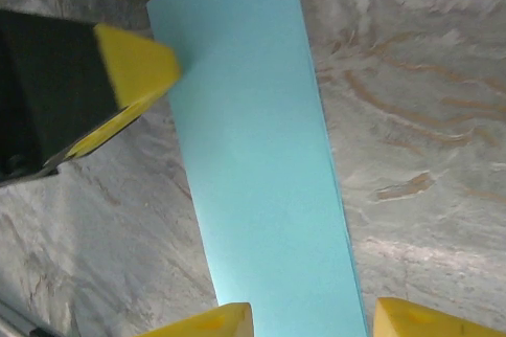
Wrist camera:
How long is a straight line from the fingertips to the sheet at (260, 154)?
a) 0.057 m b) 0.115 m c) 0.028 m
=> b
